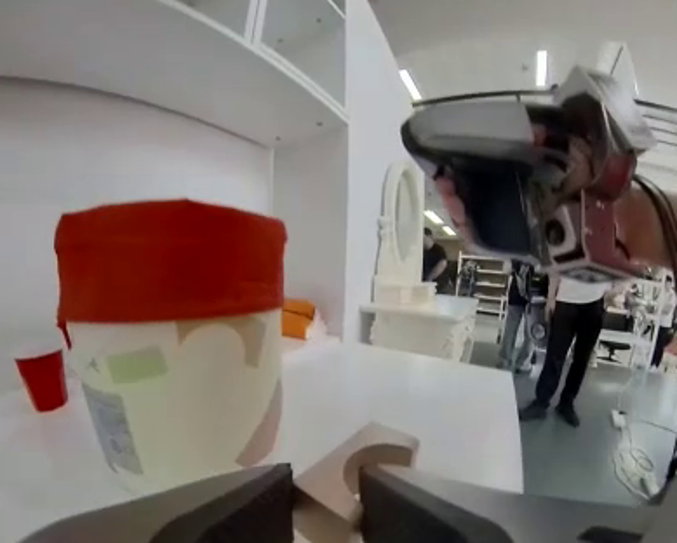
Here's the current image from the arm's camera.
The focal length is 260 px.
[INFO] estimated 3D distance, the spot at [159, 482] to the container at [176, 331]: 108mm
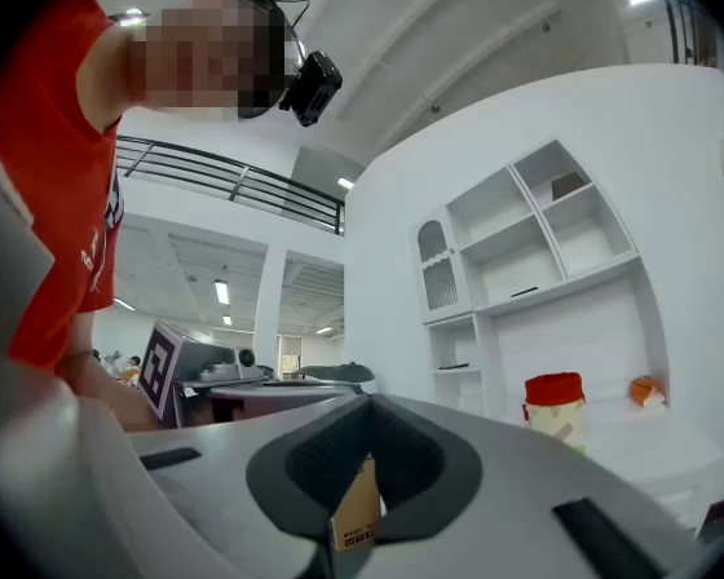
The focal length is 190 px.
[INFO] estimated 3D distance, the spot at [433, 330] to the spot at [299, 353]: 6464mm
